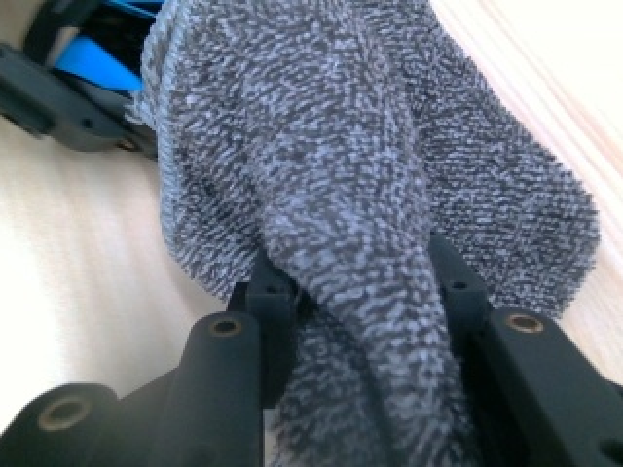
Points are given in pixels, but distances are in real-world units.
A straight line from the spot at <219, 55> to the spot at <127, 271> would be 76 mm long.
The distance between the lens and the spot at <363, 436> is 75 mm.
From the lens, the spot at <411, 320> is about 72 mm away.
For the spot at <242, 178> versus the spot at <14, 275>, the deeper object is the spot at <14, 275>.
The spot at <261, 51> lies at roughly 99 mm from the camera.
The straight-line distance between the spot at <363, 436> and the spot at <261, 51> is 85 mm.
From where the picture was taken, the spot at <127, 271> is about 137 mm away.
